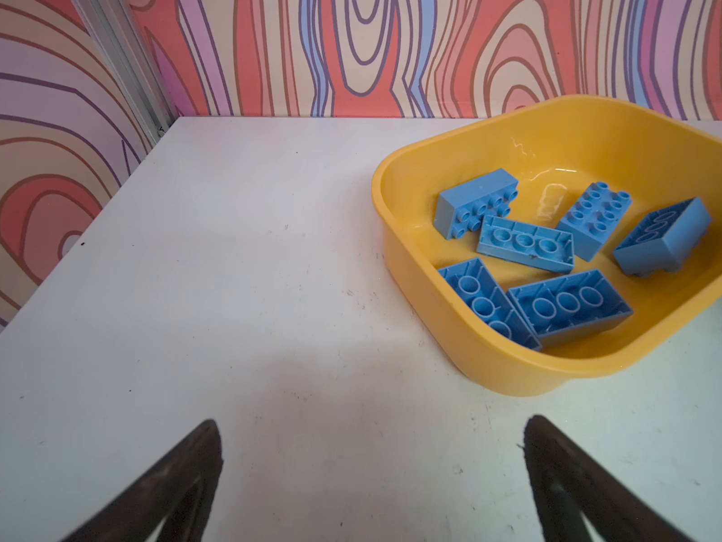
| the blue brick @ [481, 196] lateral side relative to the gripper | Right |
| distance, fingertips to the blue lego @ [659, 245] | 8.9 inches |
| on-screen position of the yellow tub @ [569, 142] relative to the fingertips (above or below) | Above |
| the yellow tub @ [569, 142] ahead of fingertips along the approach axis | 9.1 inches |
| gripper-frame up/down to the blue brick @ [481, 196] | Up: 1.2 inches |
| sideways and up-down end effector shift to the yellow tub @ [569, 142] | Right: 7.4 inches / up: 2.3 inches |
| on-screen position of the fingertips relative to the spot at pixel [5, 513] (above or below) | Above |
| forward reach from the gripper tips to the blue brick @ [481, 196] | 6.4 inches |
